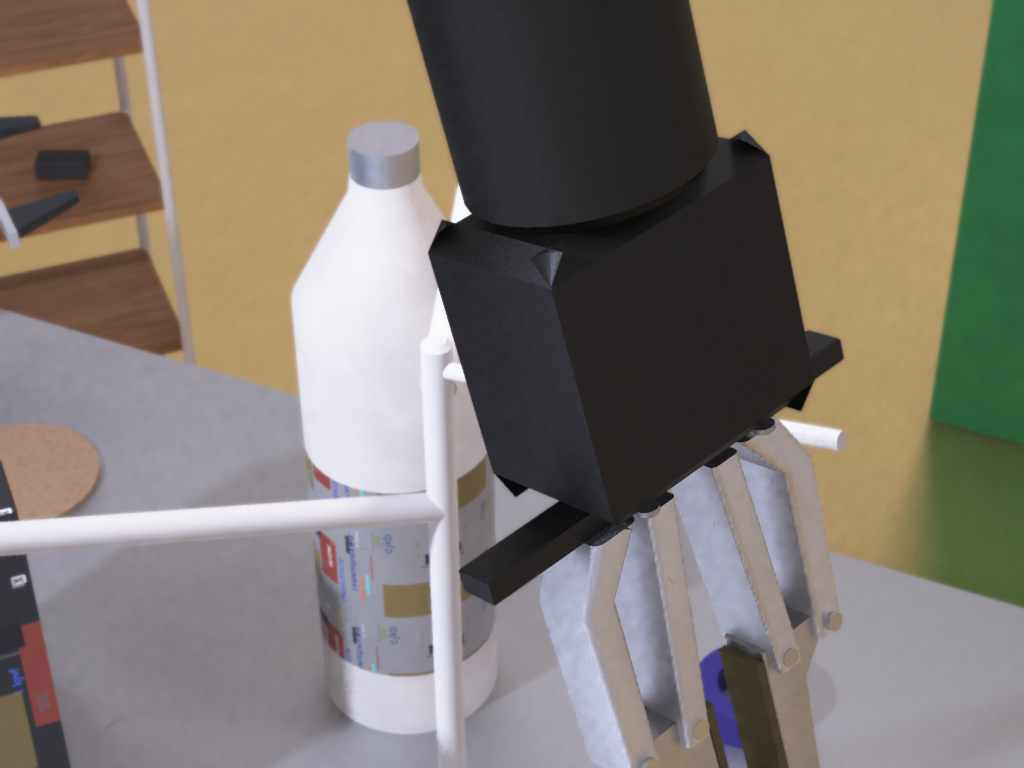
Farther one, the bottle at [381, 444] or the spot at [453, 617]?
The bottle at [381, 444]

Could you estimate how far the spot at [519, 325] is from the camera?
~367 mm

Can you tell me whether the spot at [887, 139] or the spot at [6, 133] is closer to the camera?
The spot at [6, 133]

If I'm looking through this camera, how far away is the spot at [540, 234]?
~362 mm

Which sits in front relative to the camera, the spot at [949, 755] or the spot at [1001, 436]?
The spot at [949, 755]

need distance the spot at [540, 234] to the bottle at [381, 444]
~498 mm

